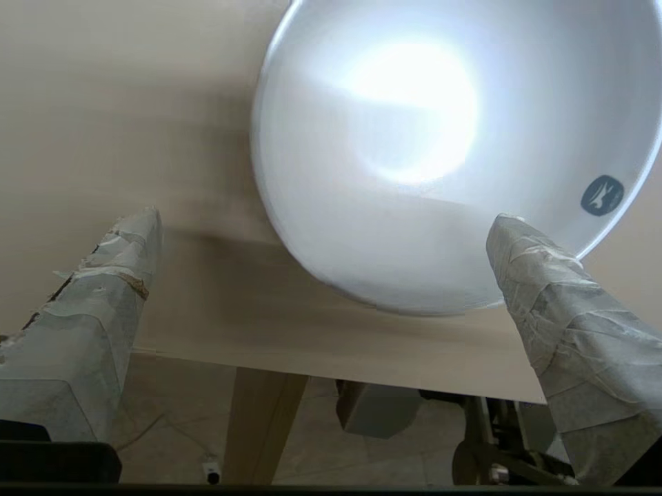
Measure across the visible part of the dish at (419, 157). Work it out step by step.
True size ~ 11.7 cm
Edge pixels: (252, 157), (656, 157)
Size in pixels = 656 - 252 = 404 px
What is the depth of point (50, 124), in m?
0.18
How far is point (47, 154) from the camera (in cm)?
18.5
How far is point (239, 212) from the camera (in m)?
0.20
